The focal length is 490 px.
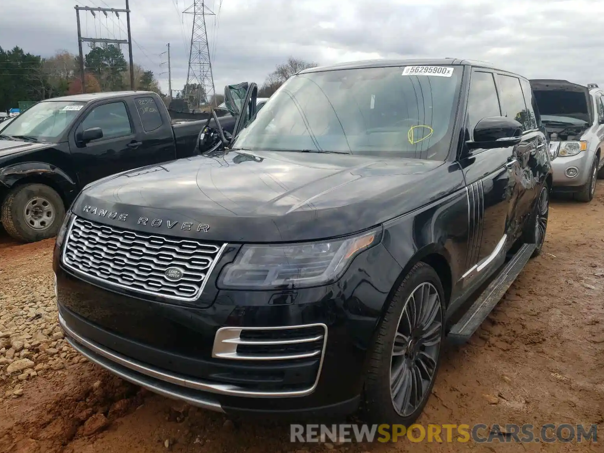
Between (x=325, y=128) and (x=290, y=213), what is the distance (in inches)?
59.4

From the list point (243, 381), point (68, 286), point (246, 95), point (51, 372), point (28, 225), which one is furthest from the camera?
point (28, 225)

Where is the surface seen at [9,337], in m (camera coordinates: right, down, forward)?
(-2.13, 0.81, 3.56)

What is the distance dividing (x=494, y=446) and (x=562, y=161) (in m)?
7.40

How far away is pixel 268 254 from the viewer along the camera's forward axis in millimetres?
1939

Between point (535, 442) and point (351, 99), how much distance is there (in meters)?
2.35

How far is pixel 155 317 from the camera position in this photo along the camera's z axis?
199 cm

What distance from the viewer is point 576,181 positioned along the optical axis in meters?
8.59

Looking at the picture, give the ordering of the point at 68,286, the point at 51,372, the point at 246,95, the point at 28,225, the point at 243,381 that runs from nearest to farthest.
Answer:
the point at 243,381
the point at 68,286
the point at 51,372
the point at 246,95
the point at 28,225

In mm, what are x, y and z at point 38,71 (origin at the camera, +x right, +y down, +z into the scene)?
(-34019, -20026, 63021)

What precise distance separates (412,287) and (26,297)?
3564 millimetres

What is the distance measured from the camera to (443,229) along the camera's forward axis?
8.35ft

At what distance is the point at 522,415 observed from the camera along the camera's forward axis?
2.71 metres

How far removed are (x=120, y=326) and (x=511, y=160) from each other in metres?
3.08

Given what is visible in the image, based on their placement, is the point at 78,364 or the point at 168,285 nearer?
the point at 168,285

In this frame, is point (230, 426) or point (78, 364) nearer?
point (230, 426)

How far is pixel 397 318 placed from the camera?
7.16ft

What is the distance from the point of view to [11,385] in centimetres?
298

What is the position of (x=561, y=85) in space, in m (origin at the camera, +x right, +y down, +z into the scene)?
(4.96, -2.71, 9.41)

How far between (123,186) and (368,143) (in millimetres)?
1538

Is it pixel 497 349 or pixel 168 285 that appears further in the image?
pixel 497 349

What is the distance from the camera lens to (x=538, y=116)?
5.34 metres

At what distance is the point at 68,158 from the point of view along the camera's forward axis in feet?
21.1
